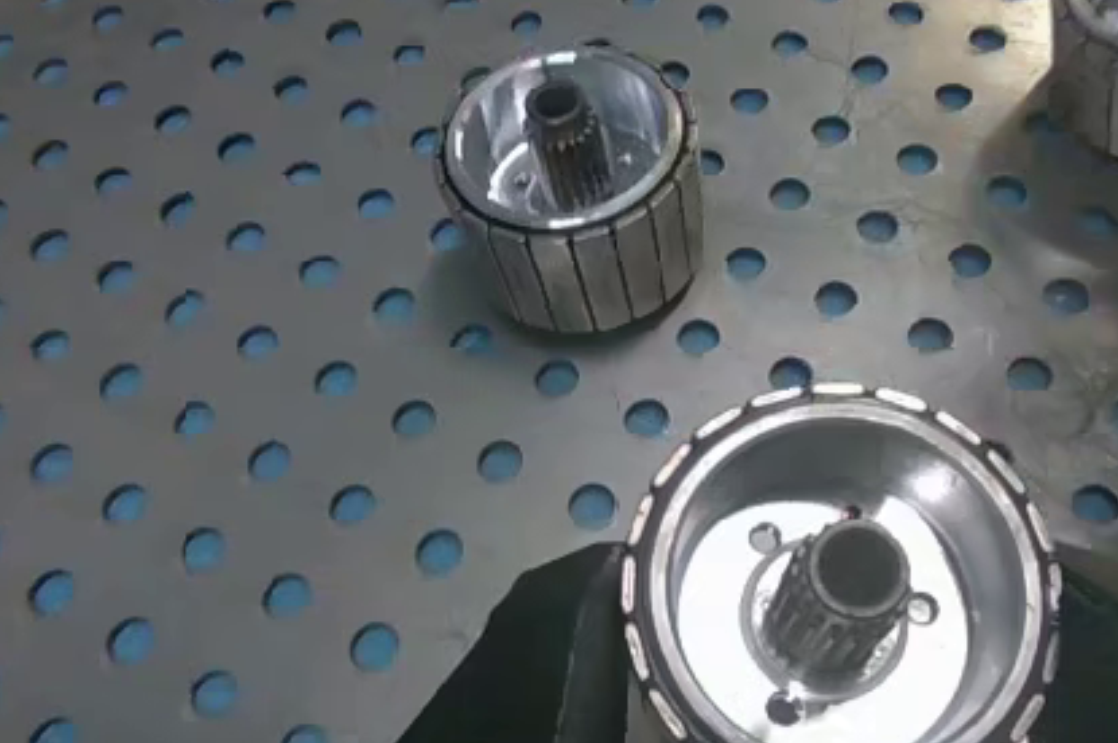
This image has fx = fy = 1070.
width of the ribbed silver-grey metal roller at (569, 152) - 3.6 cm
